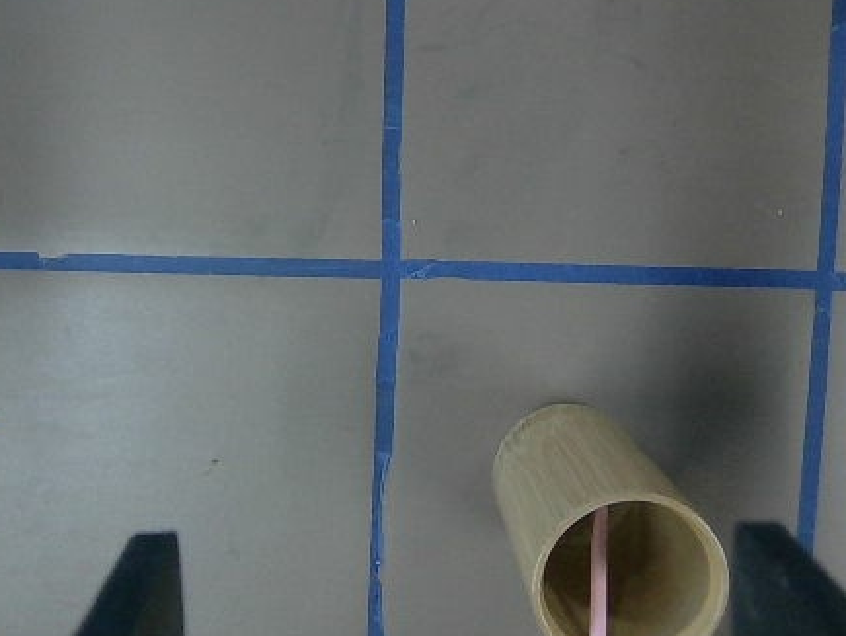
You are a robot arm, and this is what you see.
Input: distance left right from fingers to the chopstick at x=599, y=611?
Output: right: 8.2 centimetres
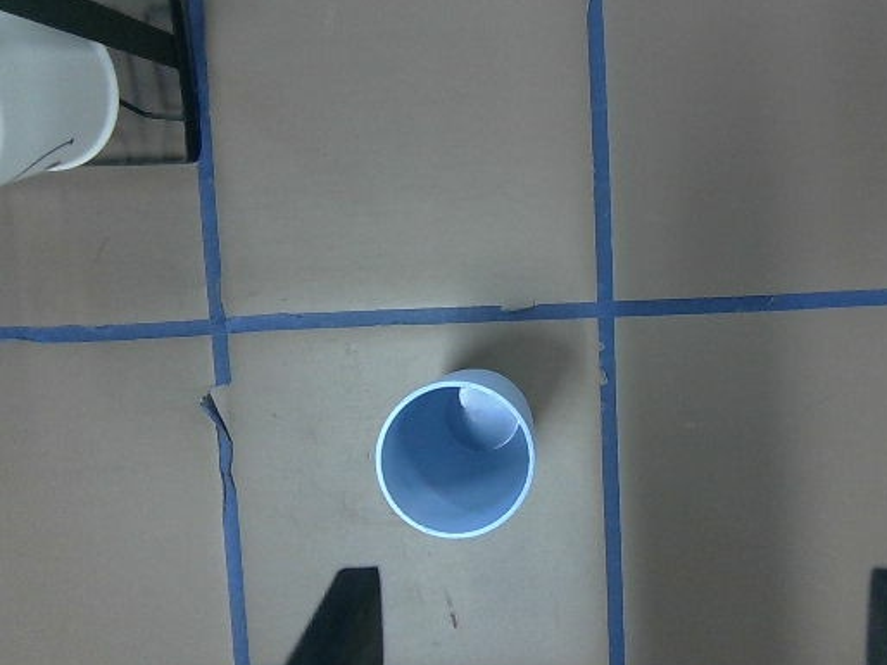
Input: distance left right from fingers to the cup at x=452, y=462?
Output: left: 7.6 centimetres
